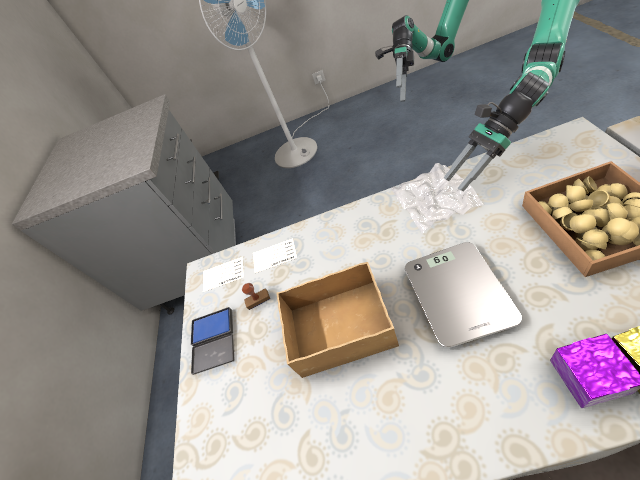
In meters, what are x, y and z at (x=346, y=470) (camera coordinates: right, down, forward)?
(0.048, 0.414, 0.625)

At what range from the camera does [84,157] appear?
146.9cm

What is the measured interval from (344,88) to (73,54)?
1.786 m

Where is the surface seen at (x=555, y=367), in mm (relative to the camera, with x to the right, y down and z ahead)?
(420, 228, 621)

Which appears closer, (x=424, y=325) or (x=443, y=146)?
(x=424, y=325)

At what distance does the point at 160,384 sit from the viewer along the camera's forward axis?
1.703m

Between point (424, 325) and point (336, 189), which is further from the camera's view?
point (336, 189)

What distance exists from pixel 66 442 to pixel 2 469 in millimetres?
213

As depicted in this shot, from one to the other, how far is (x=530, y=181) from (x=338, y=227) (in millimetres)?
507

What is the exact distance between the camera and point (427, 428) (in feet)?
2.059

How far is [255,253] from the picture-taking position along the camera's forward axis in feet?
3.335

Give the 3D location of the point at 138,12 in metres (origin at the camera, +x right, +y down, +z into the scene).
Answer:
(-1.107, -1.388, 2.123)

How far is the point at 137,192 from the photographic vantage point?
1306 millimetres

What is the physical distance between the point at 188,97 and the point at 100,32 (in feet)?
1.994

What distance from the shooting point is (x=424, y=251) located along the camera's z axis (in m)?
0.854

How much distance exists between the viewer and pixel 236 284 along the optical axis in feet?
3.173

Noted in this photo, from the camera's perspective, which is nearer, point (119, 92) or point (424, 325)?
point (424, 325)

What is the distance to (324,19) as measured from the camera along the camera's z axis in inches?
92.69

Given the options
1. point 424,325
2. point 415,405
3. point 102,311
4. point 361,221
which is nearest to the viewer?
point 415,405

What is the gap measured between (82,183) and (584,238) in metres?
1.589

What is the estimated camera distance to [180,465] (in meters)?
0.715

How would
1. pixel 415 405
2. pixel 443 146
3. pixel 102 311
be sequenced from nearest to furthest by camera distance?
pixel 415 405, pixel 102 311, pixel 443 146

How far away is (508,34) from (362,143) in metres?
1.505
